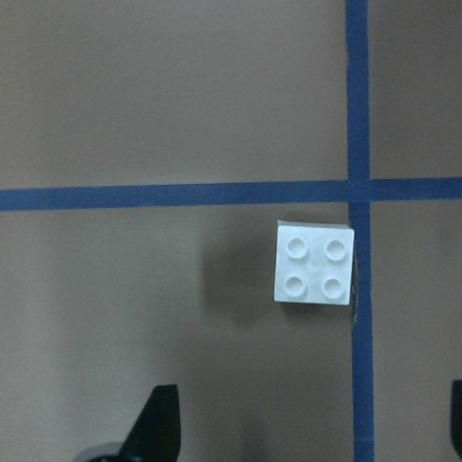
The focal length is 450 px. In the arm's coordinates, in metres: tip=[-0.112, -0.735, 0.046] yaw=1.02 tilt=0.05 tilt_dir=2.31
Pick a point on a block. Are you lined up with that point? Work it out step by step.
Block: at (314, 250)
Where the gripper would land: (303, 348)
Gap right in the image ≈ 0.004 m
Gap up in the image ≈ 0.048 m
Image right, in the arm's axes = (cos(yaw), sin(yaw)) = (cos(1.02), sin(1.02)) = (0.523, 0.852)
Image up, in the arm's axes = (-sin(yaw), cos(yaw)) = (-0.852, 0.523)
Move = gap right × image right + gap up × image up = 0.004 × (0.523, 0.852) + 0.048 × (-0.852, 0.523) = (-0.039, 0.029) m
New position = tip + move = (-0.112, -0.735) + (-0.039, 0.029) = (-0.151, -0.706) m
Distance to move = √((-0.039)² + 0.029²) = 0.049 m
Lined up (within 0.02 m)? 0.049 ≥ 0.02, so no
